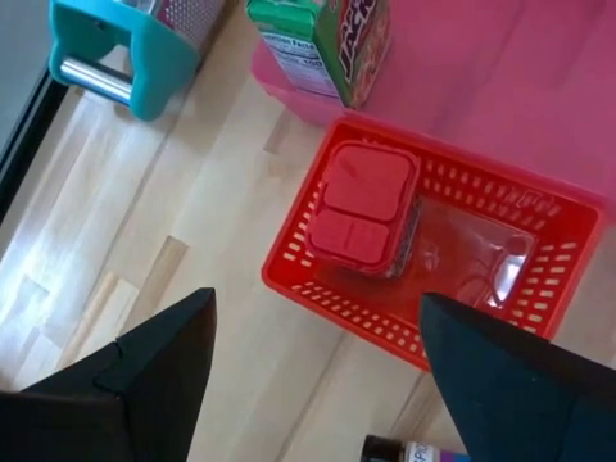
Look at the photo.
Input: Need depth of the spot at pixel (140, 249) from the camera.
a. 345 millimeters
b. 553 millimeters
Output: a
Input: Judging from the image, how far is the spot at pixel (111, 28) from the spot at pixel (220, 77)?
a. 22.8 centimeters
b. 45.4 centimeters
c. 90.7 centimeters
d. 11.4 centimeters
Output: d
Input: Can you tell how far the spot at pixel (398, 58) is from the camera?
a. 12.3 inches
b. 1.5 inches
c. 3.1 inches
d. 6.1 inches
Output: a
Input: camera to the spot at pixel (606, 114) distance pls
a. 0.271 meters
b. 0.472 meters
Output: a
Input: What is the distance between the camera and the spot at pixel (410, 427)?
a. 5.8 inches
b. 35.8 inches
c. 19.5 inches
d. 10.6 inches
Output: d
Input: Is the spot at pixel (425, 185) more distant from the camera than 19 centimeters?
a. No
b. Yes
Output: b
